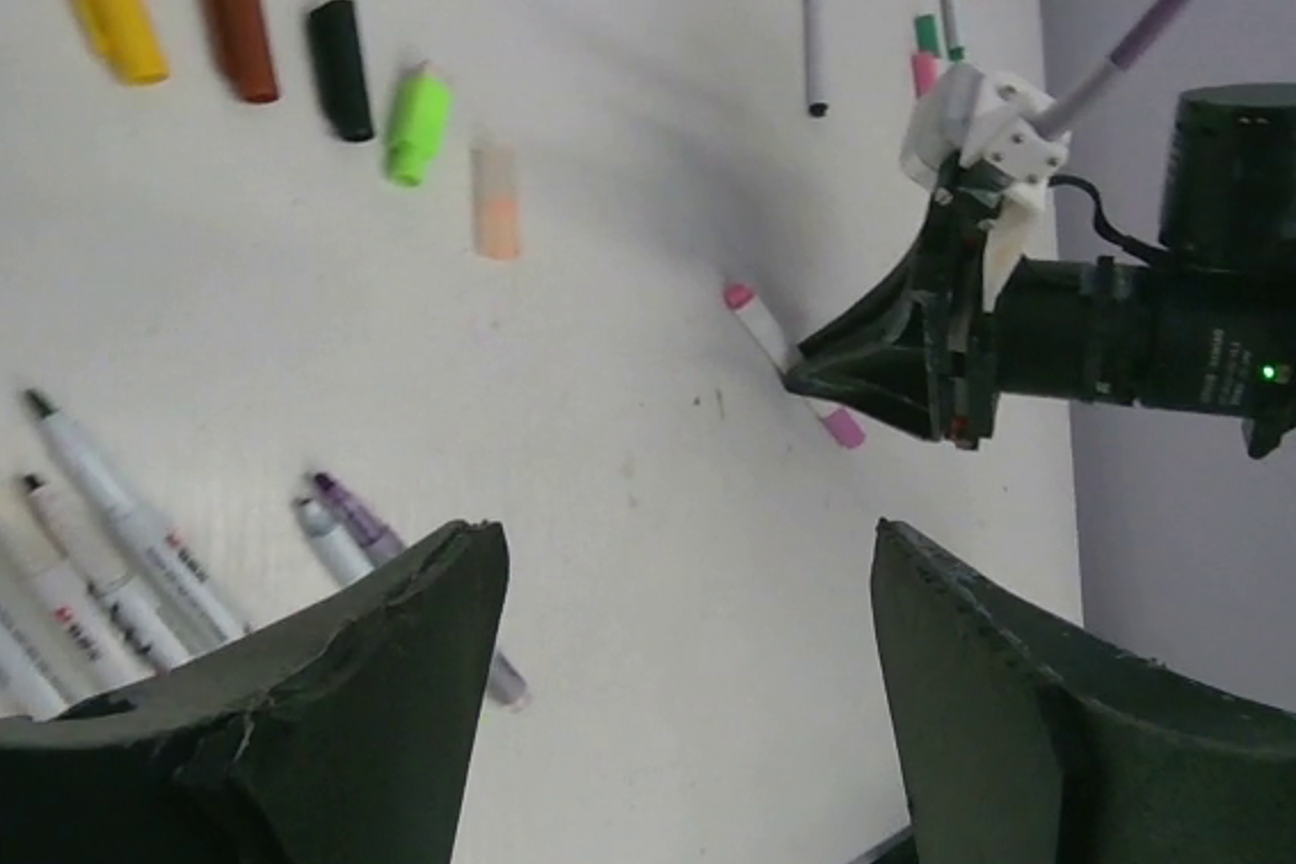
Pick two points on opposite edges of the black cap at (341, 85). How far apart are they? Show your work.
Actual span ≈ 4.1 cm
Edges: (329, 2), (350, 140)
Span in pixels = √((350 - 329)² + (140 - 2)²) = 140 px
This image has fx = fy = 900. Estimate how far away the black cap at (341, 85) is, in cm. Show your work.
Distance = focal length · actual span / span in pixels = 900 · 4.1 / 140 = 26.4 cm
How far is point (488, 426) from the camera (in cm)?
31.1
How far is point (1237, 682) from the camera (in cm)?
72.5
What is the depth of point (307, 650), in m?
0.088
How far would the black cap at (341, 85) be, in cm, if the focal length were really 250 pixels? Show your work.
Distance = focal length · actual span / span in pixels = 250 · 4.1 / 140 = 7.3 cm
